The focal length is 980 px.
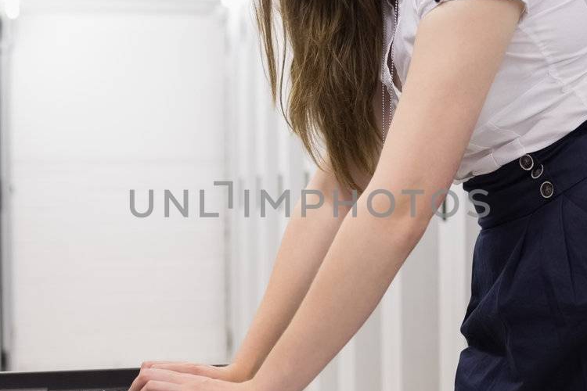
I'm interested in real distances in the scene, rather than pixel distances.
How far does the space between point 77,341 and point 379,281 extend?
6895 mm

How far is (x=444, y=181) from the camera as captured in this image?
102 cm

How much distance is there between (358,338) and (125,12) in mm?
4795

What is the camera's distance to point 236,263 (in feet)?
24.1

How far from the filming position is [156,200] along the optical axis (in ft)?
26.4

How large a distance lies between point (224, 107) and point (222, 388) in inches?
273

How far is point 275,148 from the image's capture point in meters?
5.42

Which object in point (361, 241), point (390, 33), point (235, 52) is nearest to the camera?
point (361, 241)

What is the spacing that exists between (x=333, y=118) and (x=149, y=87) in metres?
6.67

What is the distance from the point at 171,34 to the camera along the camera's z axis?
26.0 ft

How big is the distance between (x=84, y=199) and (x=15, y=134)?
729 millimetres

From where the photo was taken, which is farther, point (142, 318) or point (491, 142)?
point (142, 318)

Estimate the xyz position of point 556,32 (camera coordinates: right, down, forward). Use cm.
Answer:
(30, -18, 110)

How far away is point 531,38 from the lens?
1.10 meters

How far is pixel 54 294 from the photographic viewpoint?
25.1ft

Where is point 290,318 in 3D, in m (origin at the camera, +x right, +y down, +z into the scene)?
(0.00, 0.17, 1.36)

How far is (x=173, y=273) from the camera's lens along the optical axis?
7816mm

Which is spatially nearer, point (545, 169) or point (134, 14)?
point (545, 169)

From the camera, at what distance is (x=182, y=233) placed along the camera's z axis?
25.8 feet

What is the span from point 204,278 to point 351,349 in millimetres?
3978

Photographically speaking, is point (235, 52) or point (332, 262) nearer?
point (332, 262)

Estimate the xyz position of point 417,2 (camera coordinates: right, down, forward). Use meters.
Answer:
(0.14, -0.21, 1.09)

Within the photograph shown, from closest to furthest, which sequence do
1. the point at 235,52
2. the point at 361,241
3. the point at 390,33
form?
the point at 361,241, the point at 390,33, the point at 235,52
